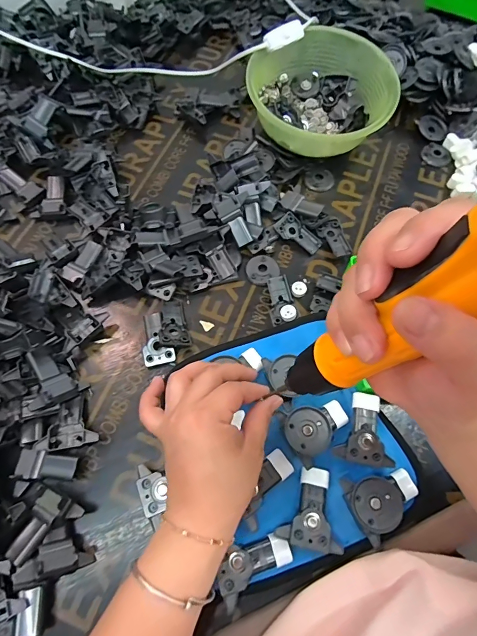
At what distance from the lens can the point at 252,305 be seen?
16.78 inches

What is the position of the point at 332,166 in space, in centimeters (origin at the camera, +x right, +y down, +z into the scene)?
(13.0, -20.9, 50.9)

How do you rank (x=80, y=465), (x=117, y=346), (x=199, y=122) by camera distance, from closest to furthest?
(x=80, y=465), (x=117, y=346), (x=199, y=122)

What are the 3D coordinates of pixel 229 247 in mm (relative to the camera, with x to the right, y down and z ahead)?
(-11, -85, 449)

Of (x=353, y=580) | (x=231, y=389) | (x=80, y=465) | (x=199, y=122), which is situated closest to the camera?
(x=231, y=389)

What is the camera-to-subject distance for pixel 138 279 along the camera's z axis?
16.20 inches

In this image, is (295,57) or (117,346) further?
(295,57)

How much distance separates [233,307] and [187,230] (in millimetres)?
102

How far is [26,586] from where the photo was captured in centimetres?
30.0

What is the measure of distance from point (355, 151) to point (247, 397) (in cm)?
41.8

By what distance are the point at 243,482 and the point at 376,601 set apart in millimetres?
148

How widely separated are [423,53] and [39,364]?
2.173 feet

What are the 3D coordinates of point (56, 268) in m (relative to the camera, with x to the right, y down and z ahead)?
(-0.211, -0.058, 0.426)

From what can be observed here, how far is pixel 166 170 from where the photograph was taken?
50.8 centimetres

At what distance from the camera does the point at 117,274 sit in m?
0.42

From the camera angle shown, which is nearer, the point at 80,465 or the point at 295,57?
the point at 80,465

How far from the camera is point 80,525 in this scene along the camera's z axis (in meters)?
0.34

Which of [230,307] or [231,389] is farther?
[230,307]

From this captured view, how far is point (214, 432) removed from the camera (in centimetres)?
24.0

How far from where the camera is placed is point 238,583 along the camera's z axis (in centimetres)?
29.6

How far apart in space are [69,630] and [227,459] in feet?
0.74

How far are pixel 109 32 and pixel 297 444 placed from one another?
0.65 meters

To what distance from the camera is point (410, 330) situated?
0.14 m
